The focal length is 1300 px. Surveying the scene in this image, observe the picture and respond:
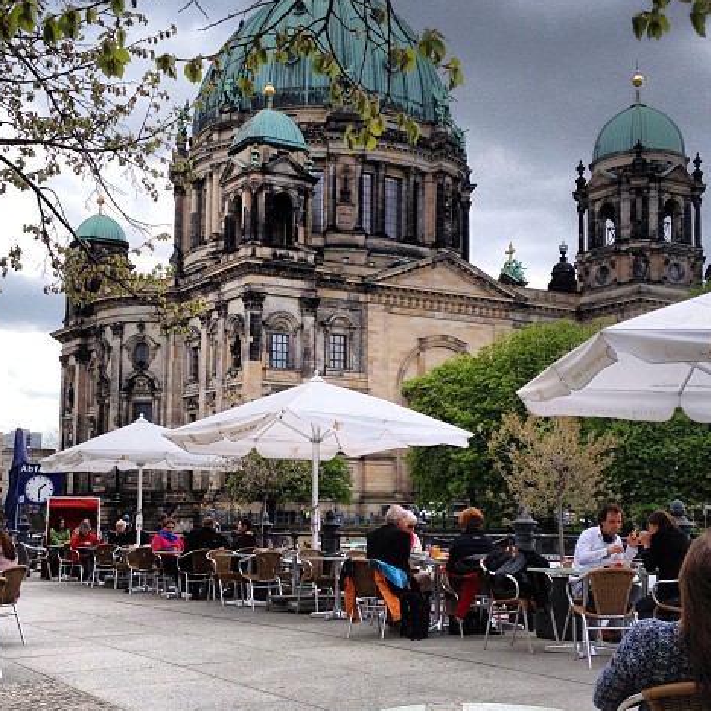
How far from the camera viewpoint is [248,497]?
2262 inches

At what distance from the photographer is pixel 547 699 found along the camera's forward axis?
1078 cm

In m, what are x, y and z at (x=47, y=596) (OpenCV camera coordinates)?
(-5.59, 4.37, 23.75)

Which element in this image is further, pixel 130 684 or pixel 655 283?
pixel 655 283

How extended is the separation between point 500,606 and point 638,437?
37.2m

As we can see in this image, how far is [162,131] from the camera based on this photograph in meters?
14.4

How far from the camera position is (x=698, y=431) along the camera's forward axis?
51.0 meters

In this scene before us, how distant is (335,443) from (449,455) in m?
38.3

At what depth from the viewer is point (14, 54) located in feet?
40.0

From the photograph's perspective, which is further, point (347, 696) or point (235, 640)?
point (235, 640)

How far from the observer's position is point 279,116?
68229mm

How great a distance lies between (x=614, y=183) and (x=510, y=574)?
2384 inches

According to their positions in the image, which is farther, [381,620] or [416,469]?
[416,469]

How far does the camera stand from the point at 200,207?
7660cm

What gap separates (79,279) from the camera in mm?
14829

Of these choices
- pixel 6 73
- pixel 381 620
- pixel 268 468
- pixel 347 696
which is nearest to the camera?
pixel 347 696

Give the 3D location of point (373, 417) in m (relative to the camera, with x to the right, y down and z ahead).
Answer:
(0.27, 0.91, 18.90)

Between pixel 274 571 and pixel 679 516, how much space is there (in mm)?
6214

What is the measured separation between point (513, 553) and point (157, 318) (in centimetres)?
519

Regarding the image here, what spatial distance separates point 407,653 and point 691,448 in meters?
38.2

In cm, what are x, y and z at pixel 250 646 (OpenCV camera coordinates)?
(-119, 330, 1485)

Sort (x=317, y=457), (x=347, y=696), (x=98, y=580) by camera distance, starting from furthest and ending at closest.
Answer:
(x=98, y=580), (x=317, y=457), (x=347, y=696)

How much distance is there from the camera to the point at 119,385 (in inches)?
2913
